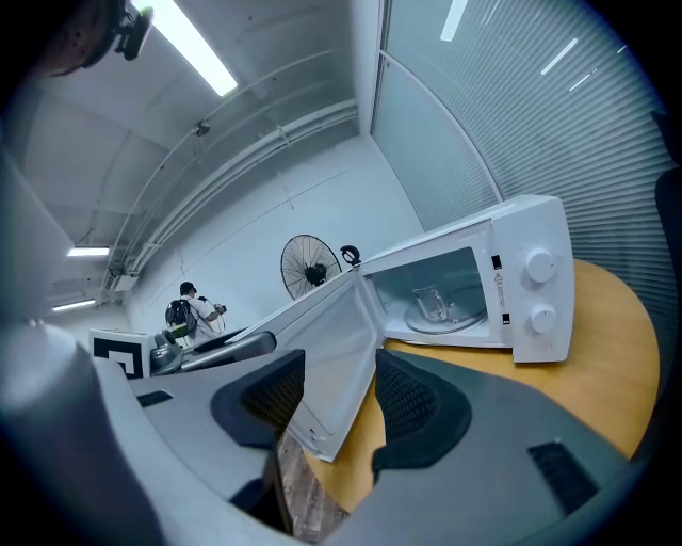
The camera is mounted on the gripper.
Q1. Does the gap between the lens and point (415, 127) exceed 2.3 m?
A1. No.

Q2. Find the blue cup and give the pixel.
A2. Not found.

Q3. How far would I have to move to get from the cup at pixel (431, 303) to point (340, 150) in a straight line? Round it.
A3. 2.4 m.

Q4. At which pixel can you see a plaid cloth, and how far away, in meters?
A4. No plaid cloth in view.

